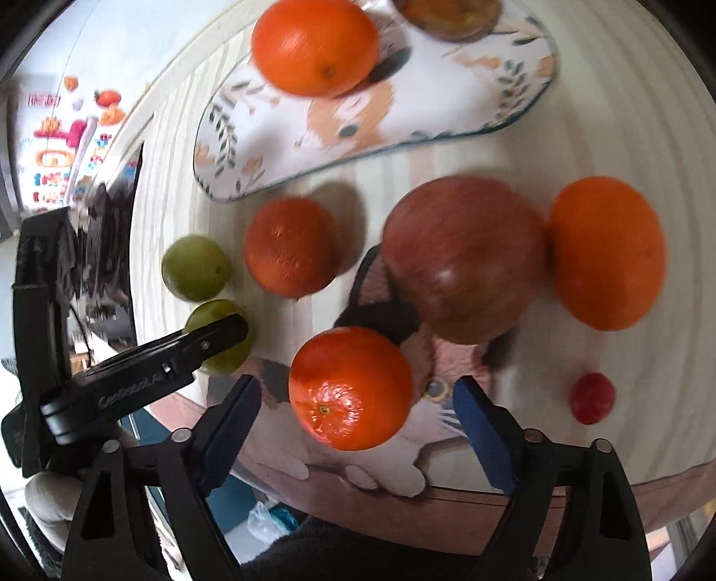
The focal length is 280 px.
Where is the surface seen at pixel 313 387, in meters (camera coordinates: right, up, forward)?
(-0.019, -0.038, 0.122)

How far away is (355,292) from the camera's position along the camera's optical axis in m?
0.161

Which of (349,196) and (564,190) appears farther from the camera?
(349,196)

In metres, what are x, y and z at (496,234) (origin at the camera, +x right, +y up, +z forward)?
(0.044, 0.021, 0.077)

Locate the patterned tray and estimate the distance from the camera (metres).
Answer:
(277, 148), 0.170 metres

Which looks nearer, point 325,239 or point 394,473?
point 325,239

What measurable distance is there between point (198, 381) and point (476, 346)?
269 mm

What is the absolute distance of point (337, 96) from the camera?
14.6 cm

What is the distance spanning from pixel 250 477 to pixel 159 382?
0.660 ft

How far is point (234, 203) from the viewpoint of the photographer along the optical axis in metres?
0.205

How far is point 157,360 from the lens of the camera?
3.86 inches

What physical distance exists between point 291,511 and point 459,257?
1615 mm

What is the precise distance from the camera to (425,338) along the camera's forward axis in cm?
14.4

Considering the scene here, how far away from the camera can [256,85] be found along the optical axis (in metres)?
0.175

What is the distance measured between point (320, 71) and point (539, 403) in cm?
20.5

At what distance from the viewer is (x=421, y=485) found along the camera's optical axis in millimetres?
151

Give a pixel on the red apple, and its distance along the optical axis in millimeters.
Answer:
(463, 258), 79 millimeters

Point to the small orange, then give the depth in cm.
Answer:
(351, 386), 11.4 cm

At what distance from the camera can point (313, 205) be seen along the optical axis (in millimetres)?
131

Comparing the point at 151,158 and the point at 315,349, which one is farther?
the point at 151,158
